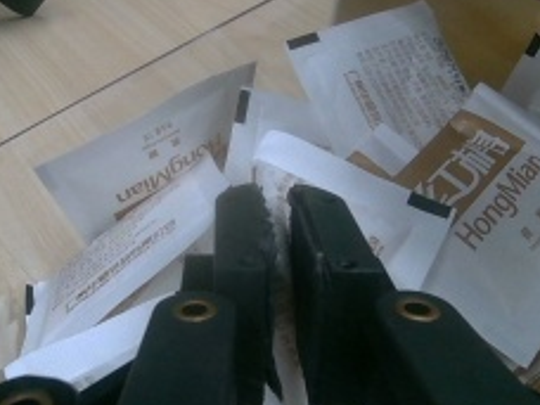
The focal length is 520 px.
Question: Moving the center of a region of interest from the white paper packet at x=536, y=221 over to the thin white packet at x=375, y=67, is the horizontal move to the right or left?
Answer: Left

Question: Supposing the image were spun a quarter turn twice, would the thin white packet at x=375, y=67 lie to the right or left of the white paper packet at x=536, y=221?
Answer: Right

